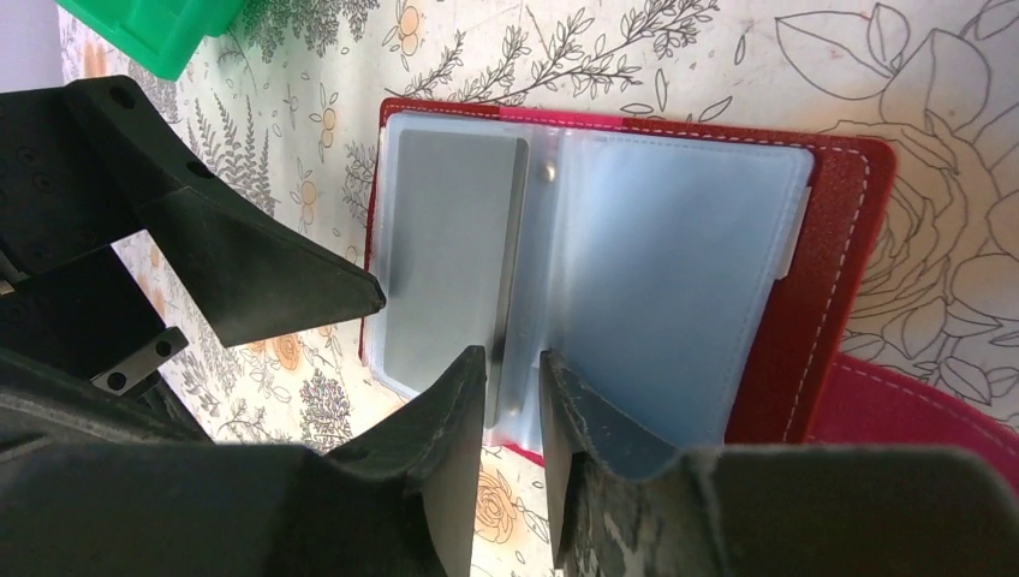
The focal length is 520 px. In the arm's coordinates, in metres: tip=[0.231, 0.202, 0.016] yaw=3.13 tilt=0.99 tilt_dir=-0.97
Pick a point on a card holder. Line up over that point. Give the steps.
Card holder: pixel (589, 243)
Where the gripper would land: (523, 355)
Error right in the image ≈ 0.022 m
Error up in the image ≈ 0.033 m
Image right, in the arm's axes = (cos(yaw), sin(yaw)) = (cos(3.13), sin(3.13)) = (-1.000, 0.012)
Image up, in the arm's axes = (-sin(yaw), cos(yaw)) = (-0.012, -1.000)
Move = error right × image right + error up × image up = 0.022 × (-1.000, 0.012) + 0.033 × (-0.012, -1.000) = (-0.022, -0.033) m
Goal = tip + move = (0.231, 0.202) + (-0.022, -0.033) = (0.209, 0.169) m
Distance to move = √((-0.022)² + (-0.033)²) = 0.040 m
Lined up before the move (within 0.02 m)? 0.040 ≥ 0.02, so no
